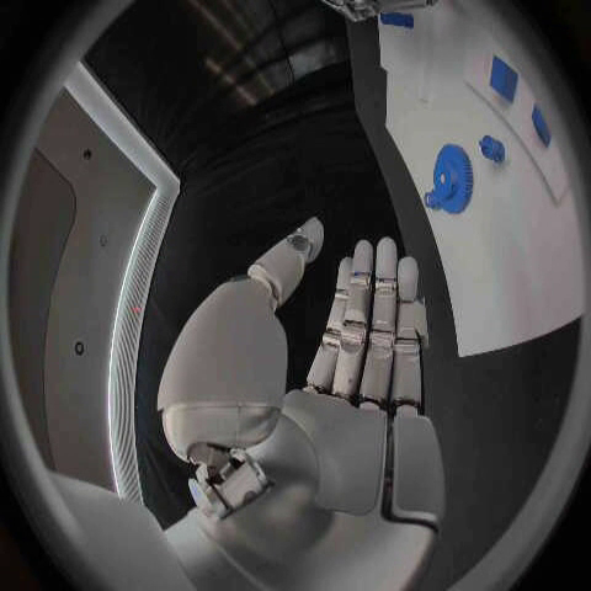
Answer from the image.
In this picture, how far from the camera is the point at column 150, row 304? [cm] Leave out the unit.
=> 118.1
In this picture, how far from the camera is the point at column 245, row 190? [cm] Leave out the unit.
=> 103.9
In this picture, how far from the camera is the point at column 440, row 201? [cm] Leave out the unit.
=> 10.2
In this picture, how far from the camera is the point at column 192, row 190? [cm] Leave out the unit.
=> 125.7
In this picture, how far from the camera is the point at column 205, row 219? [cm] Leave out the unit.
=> 110.9
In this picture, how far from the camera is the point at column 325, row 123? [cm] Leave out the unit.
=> 95.7
